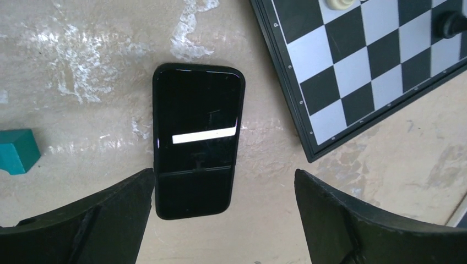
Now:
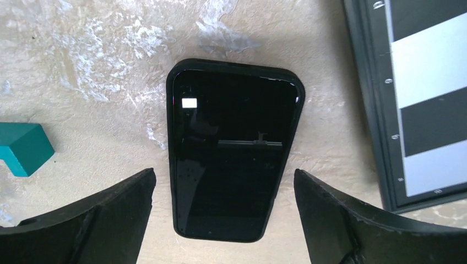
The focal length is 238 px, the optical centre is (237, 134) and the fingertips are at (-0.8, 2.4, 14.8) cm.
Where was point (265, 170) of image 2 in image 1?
[226, 143]
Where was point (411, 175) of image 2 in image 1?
[316, 129]
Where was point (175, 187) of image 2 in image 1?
[158, 172]
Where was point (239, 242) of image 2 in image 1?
[210, 214]
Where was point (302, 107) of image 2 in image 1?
[244, 92]
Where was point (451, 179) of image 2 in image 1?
[337, 127]
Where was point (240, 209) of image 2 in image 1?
[210, 181]
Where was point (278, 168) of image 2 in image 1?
[234, 141]
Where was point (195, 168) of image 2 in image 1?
[173, 151]
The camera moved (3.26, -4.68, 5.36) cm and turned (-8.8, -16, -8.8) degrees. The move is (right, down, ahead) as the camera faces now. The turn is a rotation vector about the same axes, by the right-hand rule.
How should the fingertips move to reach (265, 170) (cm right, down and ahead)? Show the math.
Same point in image 1: (226, 143)
Lens distortion: small
Without the rotation = (226, 143) rotated by (8.8, 16, 8.8) degrees = (295, 109)
Disparity in y = 109 − 170 = -61 px
Pixels from centre = 109 − 134 = -25 px
Depth = (focal length × move down − pixels from centre × move ahead) ÷ disparity = (238 × (-4.68) − (-25) × 5.36) ÷ (-61) = (-1113.84 − (-134)) ÷ (-61) = -979.84 ÷ (-61) = 16.1 cm
Right of the camera = (x − centre x) × depth ÷ focal length = (265 − 237) × 16.1 ÷ 238 = 1.9 cm
Down from the camera = (y − centre y) × depth ÷ focal length = (170 − 134) × 16.1 ÷ 238 = 2.4 cm
Offset = (right, down, depth) − fingertips = (1.9, 2.4, 16.1) − (-0.8, 2.4, 14.8) = (2.7, 0.0, 1.3) cm
Between the fingers? maybe
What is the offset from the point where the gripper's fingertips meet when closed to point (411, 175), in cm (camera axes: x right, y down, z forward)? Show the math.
Same point in image 1: (316, 129)
Lens distortion: small
Without the rotation = (316, 129) rotated by (8.8, 16, 8.8) degrees = (404, 108)
Disparity in y = 108 − 175 = -67 px
Pixels from centre = 108 − 134 = -26 px
Depth = (focal length × move down − pixels from centre × move ahead) ÷ disparity = (238 × (-4.68) − (-26) × 5.36) ÷ (-67) = (-1113.84 − (-139.36)) ÷ (-67) = -974.48 ÷ (-67) = 14.5 cm
Right of the camera ≈ 10.8 cm
Down from the camera ≈ 2.5 cm
Offset = (right, down, depth) − fingertips = (10.8, 2.5, 14.5) − (-0.8, 2.4, 14.8) = (11.6, 0.1, -0.3) cm
Between the fingers? no
